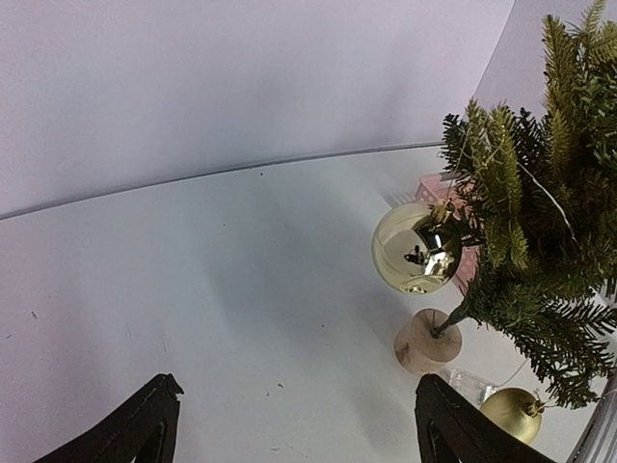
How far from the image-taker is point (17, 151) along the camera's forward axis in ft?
1.147

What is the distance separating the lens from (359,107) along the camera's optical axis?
0.638m

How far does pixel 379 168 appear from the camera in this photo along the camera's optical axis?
0.675 m

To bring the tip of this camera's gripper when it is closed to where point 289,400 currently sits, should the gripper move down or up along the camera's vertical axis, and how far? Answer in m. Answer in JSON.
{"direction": "down", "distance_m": 0.135}

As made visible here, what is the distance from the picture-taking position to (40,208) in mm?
431

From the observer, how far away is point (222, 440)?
0.903 feet

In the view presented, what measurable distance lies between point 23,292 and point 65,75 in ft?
0.955

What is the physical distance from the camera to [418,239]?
7.07 inches

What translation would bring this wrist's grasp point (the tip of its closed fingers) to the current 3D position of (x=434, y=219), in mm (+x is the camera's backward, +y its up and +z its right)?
(-82, 56, 76)

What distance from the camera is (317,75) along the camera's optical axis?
0.535m

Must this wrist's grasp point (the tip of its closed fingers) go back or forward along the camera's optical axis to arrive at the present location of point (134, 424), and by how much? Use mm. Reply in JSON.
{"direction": "back", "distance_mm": 29}

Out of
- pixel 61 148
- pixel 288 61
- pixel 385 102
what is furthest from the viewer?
pixel 385 102

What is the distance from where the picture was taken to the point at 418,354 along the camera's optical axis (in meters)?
0.343

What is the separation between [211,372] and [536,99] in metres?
0.910

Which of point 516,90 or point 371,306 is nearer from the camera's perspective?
point 371,306

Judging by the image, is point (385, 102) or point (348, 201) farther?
point (385, 102)

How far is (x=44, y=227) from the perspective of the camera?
1.298 ft

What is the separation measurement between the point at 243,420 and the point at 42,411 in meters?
0.224

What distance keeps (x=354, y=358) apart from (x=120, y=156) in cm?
45.1

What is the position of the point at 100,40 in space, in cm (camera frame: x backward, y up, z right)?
(-32.2, 23.9, -25.6)

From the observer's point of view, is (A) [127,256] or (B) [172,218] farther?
(B) [172,218]

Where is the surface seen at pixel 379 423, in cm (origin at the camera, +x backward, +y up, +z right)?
(-31.6, -22.2, 8.9)

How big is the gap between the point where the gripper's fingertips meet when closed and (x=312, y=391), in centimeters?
27.4

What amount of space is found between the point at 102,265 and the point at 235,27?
0.378 m

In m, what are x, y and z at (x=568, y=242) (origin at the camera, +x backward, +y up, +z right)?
(-0.147, -0.010, 0.156)

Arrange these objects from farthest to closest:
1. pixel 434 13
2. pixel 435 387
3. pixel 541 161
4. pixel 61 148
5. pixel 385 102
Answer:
pixel 385 102, pixel 434 13, pixel 61 148, pixel 541 161, pixel 435 387

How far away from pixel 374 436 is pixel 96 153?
53.9cm
